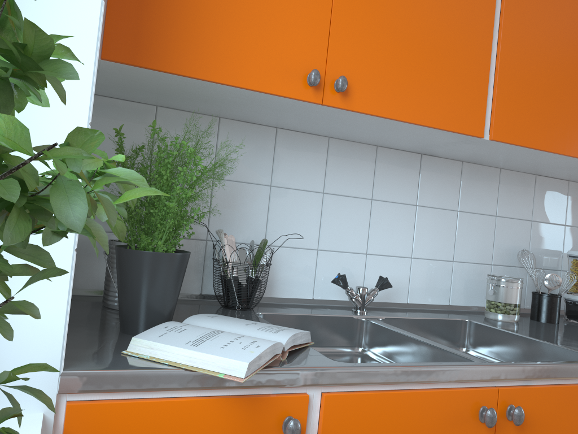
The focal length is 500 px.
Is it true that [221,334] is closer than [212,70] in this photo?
Yes

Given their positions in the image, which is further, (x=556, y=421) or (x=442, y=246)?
(x=442, y=246)

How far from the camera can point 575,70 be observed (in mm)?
1556

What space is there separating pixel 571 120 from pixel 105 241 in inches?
66.4

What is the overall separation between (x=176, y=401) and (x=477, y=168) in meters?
1.49

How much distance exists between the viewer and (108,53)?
1042 mm

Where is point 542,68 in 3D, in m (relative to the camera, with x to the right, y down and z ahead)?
(0.81, -0.43, 1.50)

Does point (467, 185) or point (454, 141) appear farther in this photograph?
point (467, 185)

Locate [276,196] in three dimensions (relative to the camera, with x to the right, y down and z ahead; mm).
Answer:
(7, -47, 1574)

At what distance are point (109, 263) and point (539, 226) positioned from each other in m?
1.66

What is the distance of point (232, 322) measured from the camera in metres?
1.01

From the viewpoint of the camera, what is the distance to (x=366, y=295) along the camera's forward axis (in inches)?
60.9

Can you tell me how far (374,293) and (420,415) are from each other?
2.01 feet

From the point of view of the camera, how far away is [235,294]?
4.49ft

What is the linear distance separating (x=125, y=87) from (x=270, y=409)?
855 mm

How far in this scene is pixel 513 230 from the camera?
195 cm

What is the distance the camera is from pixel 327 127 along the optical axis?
1.50m

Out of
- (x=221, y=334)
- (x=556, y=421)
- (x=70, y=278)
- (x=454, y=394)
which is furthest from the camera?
(x=556, y=421)

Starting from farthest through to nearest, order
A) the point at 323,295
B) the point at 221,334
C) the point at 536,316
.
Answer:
the point at 536,316 > the point at 323,295 > the point at 221,334

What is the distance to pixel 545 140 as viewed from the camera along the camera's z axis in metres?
1.51

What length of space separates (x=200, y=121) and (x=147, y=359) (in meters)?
0.83

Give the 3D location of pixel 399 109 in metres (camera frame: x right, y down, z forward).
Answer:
(0.33, -0.27, 1.31)

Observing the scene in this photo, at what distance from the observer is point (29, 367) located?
0.21 metres
